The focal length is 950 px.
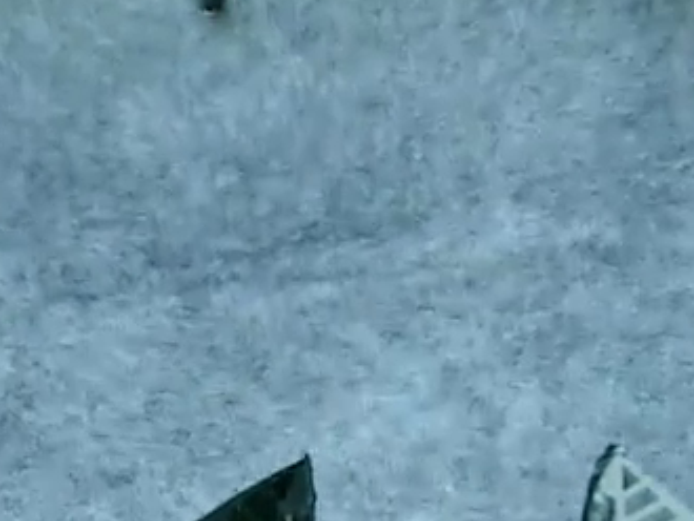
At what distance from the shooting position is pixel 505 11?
0.171 metres

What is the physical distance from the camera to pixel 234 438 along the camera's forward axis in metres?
0.191

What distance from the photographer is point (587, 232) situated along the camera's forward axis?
169 mm

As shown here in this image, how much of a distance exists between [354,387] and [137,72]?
0.246 feet

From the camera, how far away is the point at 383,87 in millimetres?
178

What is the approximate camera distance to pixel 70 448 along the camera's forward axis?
0.651ft

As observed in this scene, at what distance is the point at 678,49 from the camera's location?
163 millimetres

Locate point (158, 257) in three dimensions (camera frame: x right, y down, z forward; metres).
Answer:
(-0.038, 0.000, 0.194)

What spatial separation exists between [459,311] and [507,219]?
1.9 centimetres

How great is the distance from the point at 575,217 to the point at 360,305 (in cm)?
4.3

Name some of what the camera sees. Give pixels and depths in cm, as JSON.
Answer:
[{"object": "grey desk", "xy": [15, 232], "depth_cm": 20.0}]

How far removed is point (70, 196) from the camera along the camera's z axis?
0.649 feet

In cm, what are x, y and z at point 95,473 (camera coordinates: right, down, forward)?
(-5.3, 4.5, 19.7)

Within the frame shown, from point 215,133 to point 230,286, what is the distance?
3.0 centimetres

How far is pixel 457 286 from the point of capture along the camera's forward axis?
0.176 m
